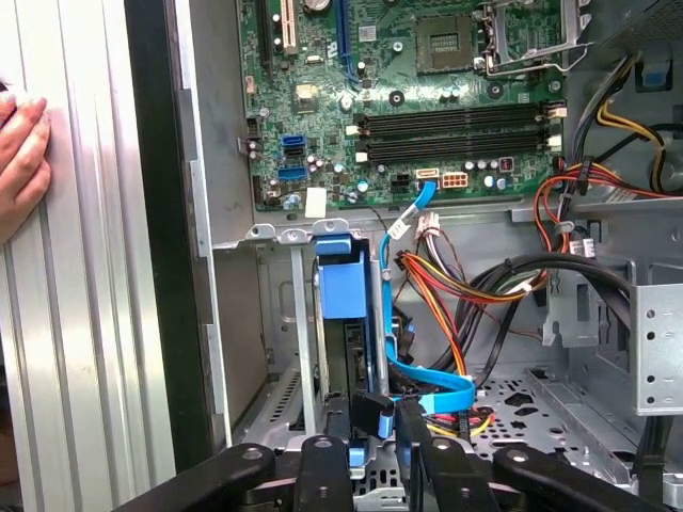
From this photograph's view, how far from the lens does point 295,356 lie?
1.232 ft

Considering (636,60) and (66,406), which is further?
(66,406)

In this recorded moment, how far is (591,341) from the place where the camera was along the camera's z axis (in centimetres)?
29.6

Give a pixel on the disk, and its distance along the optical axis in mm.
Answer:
(337,357), 215 mm

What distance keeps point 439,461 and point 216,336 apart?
0.436ft

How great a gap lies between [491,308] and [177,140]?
10.89 inches

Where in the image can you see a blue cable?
[457,399]

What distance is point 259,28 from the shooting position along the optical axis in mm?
337

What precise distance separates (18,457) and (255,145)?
386 millimetres

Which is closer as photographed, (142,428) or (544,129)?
(544,129)

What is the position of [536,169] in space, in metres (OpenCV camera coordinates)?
(0.153, -0.072, 0.330)

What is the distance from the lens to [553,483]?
8.9 centimetres

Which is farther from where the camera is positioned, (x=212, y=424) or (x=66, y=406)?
(x=66, y=406)

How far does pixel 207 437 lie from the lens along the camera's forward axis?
0.668 feet

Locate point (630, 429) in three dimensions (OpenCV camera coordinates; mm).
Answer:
(180, 105, 260)

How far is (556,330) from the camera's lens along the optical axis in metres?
0.299

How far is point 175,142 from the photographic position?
7.50 inches

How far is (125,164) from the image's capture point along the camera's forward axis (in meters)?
0.377
